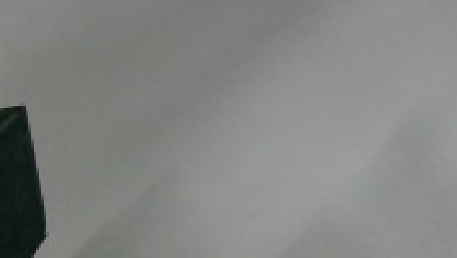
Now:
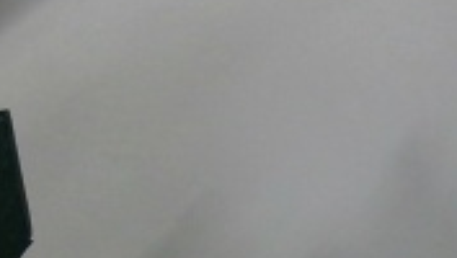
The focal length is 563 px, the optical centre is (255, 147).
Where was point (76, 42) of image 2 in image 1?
out of view
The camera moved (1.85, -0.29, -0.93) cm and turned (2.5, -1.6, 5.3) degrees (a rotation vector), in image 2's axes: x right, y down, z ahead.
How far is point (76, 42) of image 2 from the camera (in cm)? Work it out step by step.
Match in image 1: out of view, so can't triangulate
Estimated depth ~ 16.3 cm
